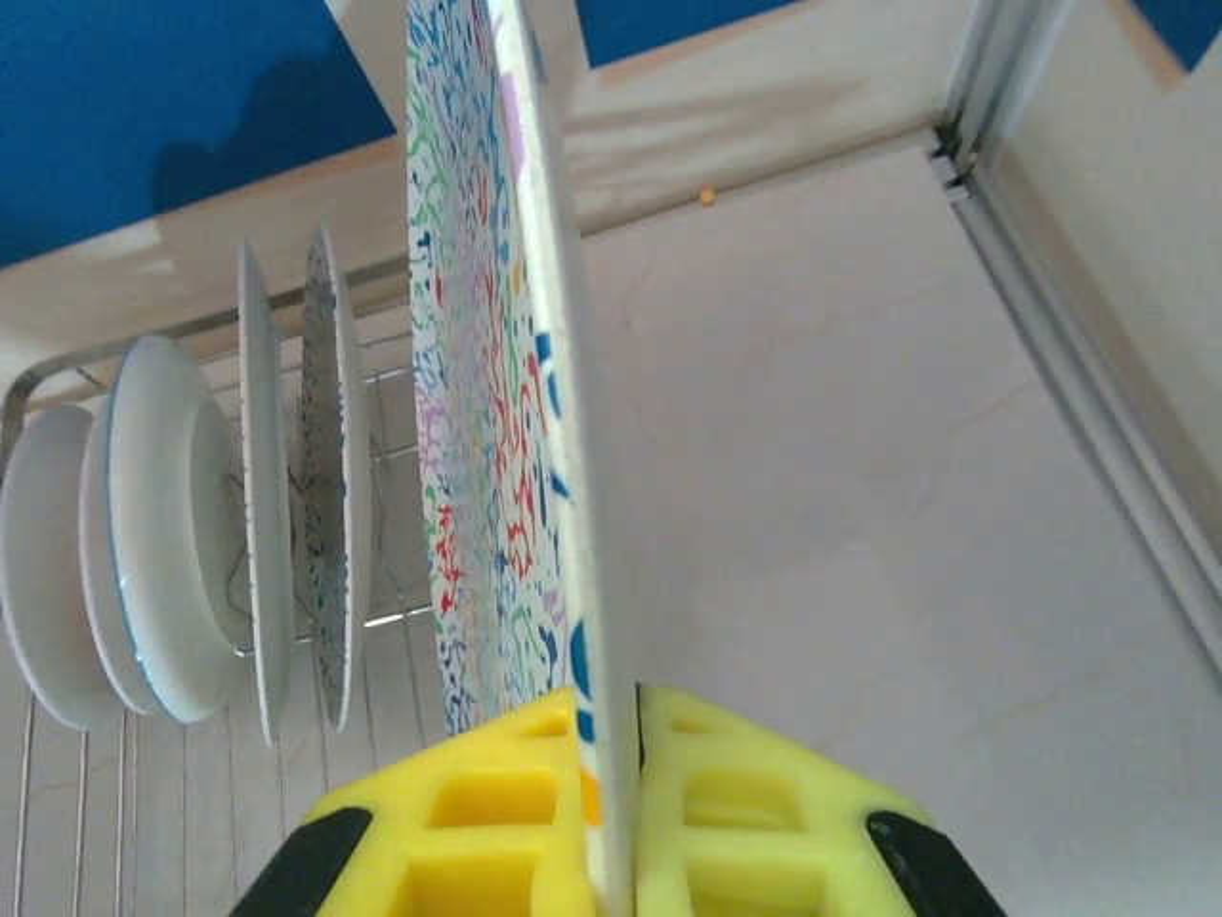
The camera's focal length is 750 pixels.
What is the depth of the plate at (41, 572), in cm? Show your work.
Physical size ≈ 15.2 cm
Edges: (37, 419), (66, 723)
Apparent size = √((66 − 37)² + (723 − 419)²) = 305 px
Distance from the camera = focal length × physical size ÷ apparent size = 750 × 15.2 ÷ 305 = 37.4 cm
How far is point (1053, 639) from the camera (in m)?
0.416
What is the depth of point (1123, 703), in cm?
40.0
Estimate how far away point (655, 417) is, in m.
0.503
